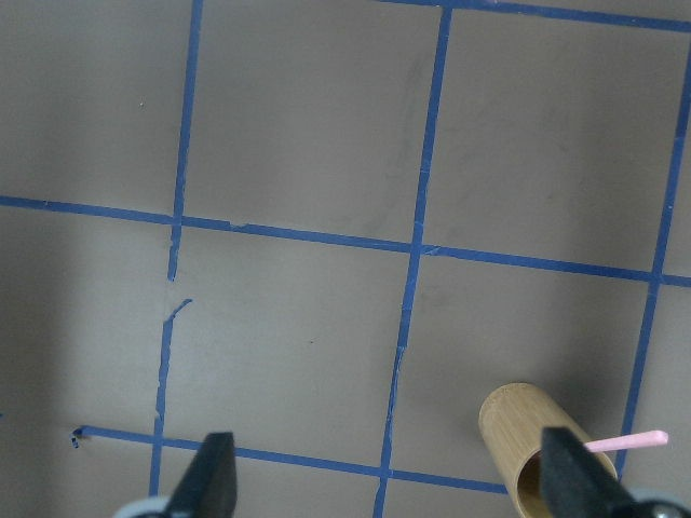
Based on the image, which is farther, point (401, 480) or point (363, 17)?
point (401, 480)

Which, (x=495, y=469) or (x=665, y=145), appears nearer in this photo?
(x=665, y=145)

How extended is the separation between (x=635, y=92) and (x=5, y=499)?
788mm

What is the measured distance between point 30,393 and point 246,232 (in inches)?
11.78

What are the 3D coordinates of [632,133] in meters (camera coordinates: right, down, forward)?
(0.271, -0.120, 0.478)

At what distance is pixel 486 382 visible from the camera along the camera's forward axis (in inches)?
20.15

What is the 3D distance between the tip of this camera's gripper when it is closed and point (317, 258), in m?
0.356

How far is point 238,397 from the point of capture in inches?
20.84

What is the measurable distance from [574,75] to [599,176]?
0.099m

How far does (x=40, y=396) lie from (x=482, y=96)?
1.830 feet

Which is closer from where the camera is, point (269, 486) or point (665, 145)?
point (665, 145)

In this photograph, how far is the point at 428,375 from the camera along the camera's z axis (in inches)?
20.26

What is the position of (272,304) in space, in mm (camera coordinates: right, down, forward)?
(-77, 47, 517)

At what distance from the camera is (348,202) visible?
19.72 inches

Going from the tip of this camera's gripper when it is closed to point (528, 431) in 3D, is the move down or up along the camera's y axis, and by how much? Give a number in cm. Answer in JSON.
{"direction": "down", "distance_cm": 8.3}

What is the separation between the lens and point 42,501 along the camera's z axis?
0.556 m

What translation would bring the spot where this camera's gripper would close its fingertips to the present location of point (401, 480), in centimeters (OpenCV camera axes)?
(4.4, 17.6, 36.8)

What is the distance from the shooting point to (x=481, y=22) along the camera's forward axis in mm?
476

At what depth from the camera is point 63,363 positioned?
0.537m

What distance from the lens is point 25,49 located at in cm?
50.5

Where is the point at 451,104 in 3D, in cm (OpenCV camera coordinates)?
(10.0, -15.0, 48.5)

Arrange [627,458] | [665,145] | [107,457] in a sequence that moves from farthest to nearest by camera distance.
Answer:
[107,457] > [627,458] > [665,145]

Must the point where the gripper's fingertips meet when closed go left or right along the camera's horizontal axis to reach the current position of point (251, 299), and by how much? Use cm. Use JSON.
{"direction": "left", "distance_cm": 11.1}

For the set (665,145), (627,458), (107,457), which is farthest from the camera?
(107,457)

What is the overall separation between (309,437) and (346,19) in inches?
16.64

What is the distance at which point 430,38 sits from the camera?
18.90 inches

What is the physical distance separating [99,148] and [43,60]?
0.104 metres
